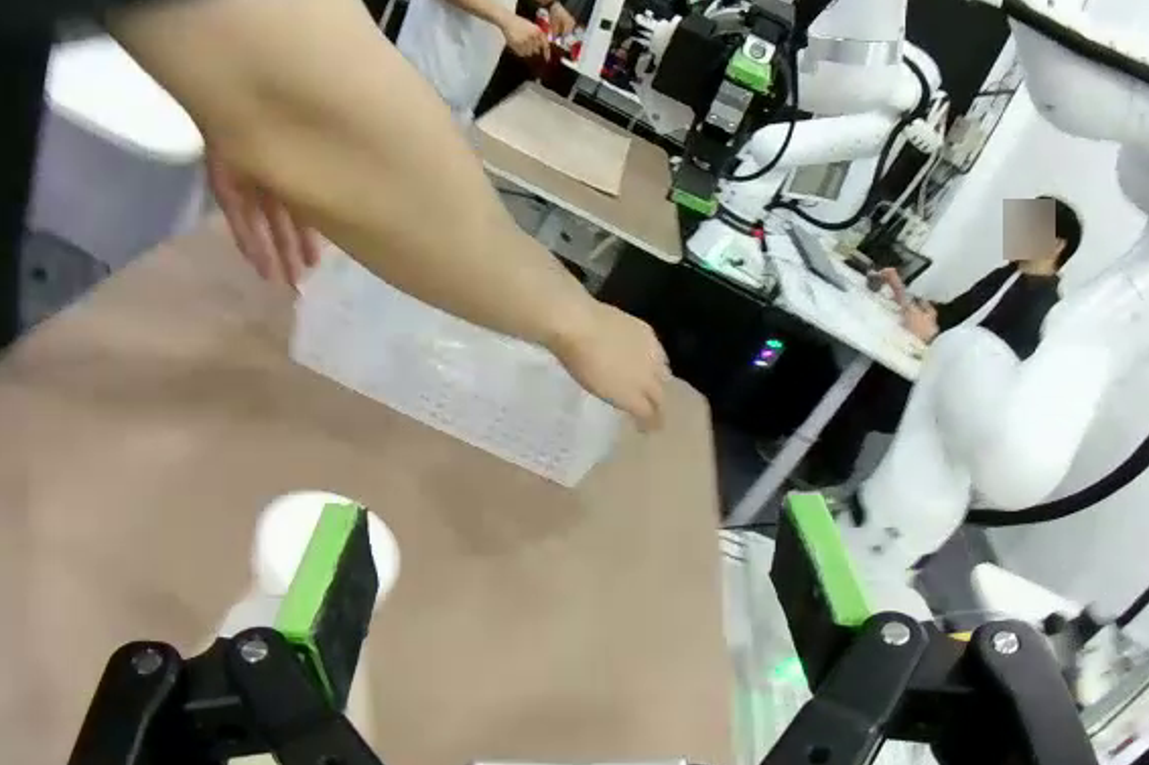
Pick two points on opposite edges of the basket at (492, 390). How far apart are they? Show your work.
Real size ~ 28.1 cm
Edges: (301, 298), (611, 450)
Size in pixels = sqrt((611 - 301)**2 + (450 - 298)**2) = 345 px
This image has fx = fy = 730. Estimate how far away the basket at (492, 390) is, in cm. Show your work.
Distance = focal length * real size / size in pixels = 730 * 28.1 / 345 = 59.5 cm
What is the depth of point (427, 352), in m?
0.572
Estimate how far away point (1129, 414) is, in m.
2.306
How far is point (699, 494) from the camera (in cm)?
69.9
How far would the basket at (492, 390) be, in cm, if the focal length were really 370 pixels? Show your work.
Distance = focal length * real size / size in pixels = 370 * 28.1 / 345 = 30.1 cm
